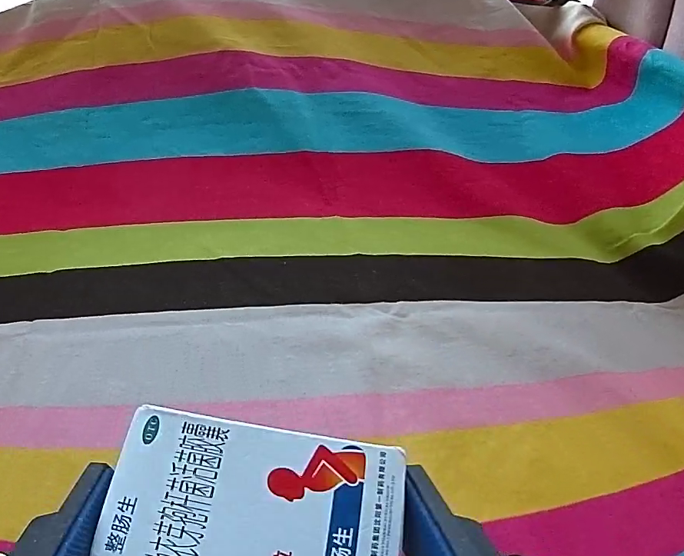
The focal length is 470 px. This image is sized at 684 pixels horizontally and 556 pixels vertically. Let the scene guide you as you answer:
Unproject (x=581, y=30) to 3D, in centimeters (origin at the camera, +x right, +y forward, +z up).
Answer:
(27.1, 41.8, 27.4)

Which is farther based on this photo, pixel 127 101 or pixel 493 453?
pixel 127 101

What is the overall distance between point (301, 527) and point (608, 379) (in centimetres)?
21.9

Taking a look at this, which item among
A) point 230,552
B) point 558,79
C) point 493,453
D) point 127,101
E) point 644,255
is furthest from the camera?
point 558,79

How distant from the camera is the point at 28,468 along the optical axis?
154mm

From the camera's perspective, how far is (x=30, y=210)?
28.4 cm

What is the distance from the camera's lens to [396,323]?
0.809 ft

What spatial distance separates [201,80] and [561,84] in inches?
14.07

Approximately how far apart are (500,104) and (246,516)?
0.429m

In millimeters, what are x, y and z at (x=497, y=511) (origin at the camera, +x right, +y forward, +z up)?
(68, 170, -91)

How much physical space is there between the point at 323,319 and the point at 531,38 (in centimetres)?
41.2

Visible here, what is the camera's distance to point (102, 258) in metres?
0.264

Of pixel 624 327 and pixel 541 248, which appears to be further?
pixel 541 248

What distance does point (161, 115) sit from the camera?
343 mm

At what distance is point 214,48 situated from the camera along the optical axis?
1.193 feet

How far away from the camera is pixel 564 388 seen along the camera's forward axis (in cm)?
22.5

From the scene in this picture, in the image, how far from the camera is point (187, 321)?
23.1 cm
